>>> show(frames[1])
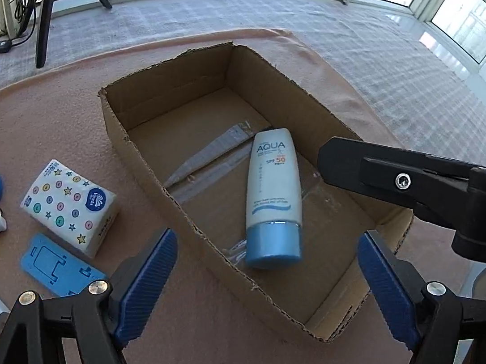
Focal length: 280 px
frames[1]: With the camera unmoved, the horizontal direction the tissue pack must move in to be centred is right.
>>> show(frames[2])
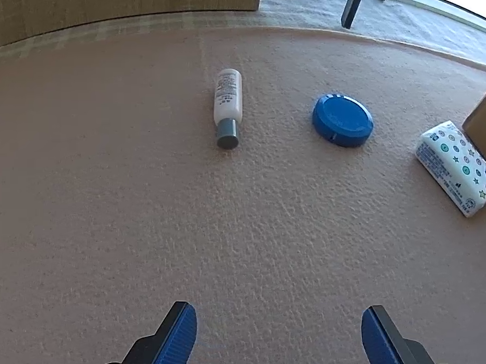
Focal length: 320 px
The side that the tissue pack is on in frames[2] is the right.
